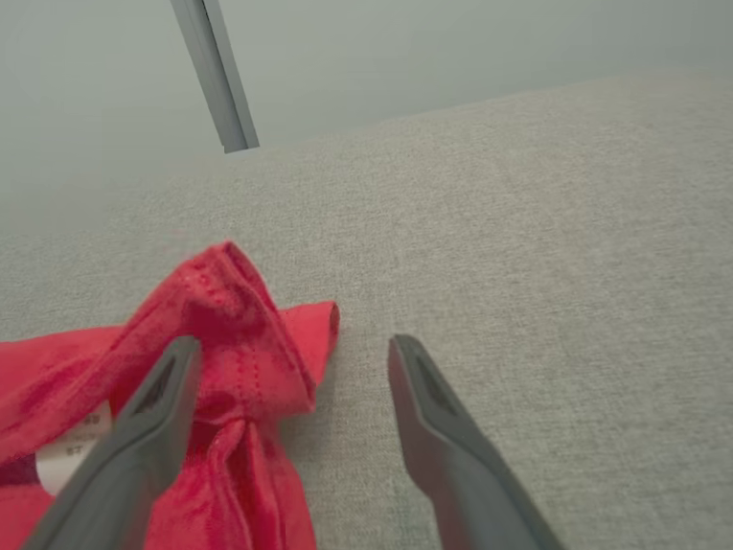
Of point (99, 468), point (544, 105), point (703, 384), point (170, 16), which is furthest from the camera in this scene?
point (170, 16)

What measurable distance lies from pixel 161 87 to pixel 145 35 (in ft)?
0.222

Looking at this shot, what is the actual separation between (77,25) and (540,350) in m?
0.711

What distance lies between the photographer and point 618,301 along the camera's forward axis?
0.192 meters

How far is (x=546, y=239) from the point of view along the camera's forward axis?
225mm

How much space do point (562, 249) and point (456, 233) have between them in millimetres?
45

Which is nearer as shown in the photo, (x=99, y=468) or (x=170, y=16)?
(x=99, y=468)

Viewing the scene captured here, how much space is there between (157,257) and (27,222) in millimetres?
170

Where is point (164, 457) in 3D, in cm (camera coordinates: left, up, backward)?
(3.5, -3.2, -7.6)

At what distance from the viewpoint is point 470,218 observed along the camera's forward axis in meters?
0.243

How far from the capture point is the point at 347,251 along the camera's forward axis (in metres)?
0.233

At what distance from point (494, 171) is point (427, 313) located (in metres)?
0.122

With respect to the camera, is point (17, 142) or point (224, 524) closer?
point (224, 524)

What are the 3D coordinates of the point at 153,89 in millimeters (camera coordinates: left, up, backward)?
(305, 268, -652)

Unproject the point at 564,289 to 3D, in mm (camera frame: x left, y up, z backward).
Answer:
(-76, -6, -199)

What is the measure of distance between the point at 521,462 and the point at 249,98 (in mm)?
636

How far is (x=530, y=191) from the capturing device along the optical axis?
10.19 inches

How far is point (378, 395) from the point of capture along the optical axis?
16.5 centimetres

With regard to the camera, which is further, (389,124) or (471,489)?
(389,124)

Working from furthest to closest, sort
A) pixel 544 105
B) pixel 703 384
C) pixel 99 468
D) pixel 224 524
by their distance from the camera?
pixel 544 105
pixel 703 384
pixel 224 524
pixel 99 468

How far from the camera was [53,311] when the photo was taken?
0.225 m

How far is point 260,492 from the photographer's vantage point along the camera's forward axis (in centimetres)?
12.3

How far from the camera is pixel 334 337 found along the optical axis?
7.25 inches
